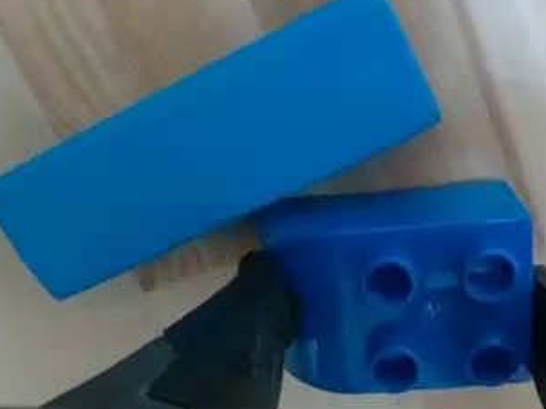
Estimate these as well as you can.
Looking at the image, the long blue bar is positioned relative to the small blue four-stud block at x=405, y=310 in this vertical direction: up.
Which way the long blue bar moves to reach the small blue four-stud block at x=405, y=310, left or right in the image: right.
